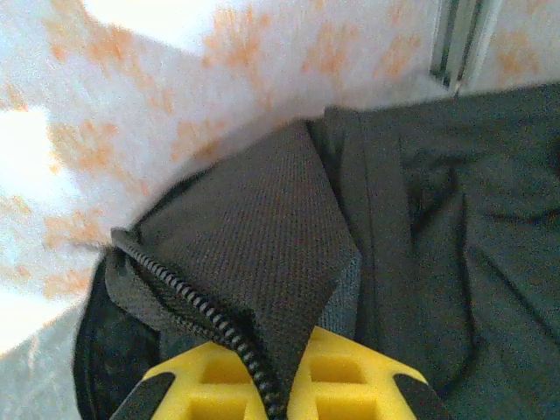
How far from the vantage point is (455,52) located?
353mm

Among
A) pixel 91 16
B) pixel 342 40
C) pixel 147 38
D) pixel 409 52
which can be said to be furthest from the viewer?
pixel 409 52

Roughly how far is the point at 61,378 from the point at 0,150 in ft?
0.890

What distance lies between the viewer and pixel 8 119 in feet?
0.708

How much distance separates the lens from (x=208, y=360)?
69 mm

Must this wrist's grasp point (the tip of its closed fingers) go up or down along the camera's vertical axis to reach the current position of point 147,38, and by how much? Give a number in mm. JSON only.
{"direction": "up", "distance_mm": 145}

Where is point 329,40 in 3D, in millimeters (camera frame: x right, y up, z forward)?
(40, 145, 297)

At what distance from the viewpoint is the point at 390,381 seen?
0.200 ft

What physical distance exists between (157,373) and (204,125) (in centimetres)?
26.2

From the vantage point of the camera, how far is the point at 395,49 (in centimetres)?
34.6

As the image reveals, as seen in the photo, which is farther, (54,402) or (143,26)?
(54,402)

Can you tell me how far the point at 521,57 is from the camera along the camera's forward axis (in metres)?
0.315

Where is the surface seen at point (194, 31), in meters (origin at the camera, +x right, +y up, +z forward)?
(-0.061, 0.120, 0.232)

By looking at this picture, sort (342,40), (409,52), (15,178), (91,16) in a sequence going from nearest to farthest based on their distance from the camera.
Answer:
(91,16) → (15,178) → (342,40) → (409,52)

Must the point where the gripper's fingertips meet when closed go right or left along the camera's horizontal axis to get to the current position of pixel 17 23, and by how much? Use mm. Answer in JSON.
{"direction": "left", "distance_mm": 143}

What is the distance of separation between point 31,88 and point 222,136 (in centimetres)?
14.9

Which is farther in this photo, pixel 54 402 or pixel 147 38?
pixel 54 402

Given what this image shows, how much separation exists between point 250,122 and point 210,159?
54 millimetres

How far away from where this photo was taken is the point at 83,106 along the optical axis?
0.766 feet

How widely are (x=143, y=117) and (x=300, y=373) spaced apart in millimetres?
249

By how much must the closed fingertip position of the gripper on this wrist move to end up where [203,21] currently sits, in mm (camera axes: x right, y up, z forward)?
(-55, 161, 136)

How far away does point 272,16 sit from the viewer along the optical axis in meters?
0.252

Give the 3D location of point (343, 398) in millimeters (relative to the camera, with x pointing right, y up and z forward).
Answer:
(10, -33, 58)

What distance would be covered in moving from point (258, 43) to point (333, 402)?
262 millimetres

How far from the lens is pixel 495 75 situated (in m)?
0.353

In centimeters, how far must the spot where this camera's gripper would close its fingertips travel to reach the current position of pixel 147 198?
27.8

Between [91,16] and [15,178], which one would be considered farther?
[15,178]
